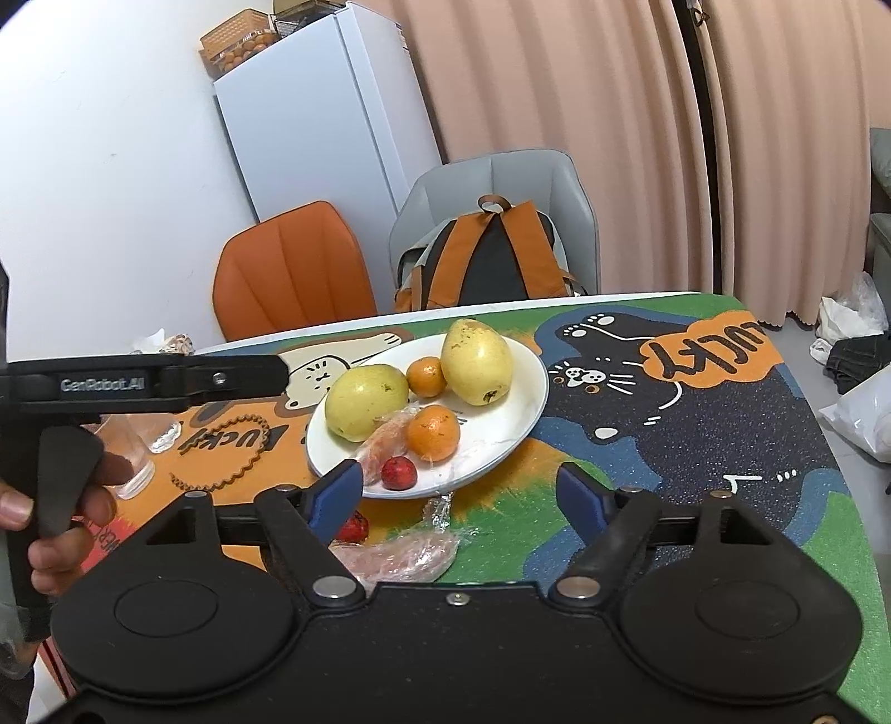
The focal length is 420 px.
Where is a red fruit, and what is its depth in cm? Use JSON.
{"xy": [397, 473], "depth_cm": 29.3}
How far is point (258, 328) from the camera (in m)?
1.126
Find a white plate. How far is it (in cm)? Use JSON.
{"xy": [496, 428], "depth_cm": 33.4}
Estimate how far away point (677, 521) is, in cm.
8.4
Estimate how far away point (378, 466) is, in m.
0.298
